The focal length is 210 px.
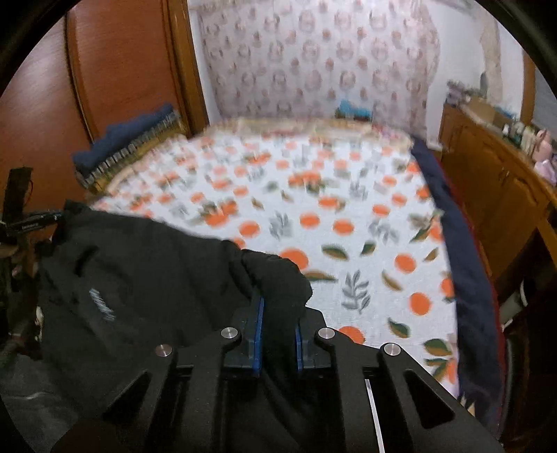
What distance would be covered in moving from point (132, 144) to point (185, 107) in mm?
1080

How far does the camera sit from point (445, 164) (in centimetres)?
138.7

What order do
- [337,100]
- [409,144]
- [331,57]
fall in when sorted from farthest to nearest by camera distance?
[337,100], [331,57], [409,144]

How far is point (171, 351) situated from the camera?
0.063m

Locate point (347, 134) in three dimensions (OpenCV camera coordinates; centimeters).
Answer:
(37.8, -55.8, 103.4)

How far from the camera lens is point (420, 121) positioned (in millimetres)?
1421

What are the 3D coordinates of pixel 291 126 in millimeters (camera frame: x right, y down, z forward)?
(86, -671, 1186)

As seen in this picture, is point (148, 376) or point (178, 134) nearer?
point (148, 376)

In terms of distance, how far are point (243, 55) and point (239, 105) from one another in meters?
0.559

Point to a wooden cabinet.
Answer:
[487, 181]

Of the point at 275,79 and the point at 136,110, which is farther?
the point at 275,79

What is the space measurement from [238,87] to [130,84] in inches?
52.54

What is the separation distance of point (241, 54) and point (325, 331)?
7.527 ft

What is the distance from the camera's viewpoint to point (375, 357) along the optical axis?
0.066 metres

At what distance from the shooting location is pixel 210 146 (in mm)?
367

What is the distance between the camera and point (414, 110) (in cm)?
138.2

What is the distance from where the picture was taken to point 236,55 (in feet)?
4.910

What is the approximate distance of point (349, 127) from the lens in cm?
111.5
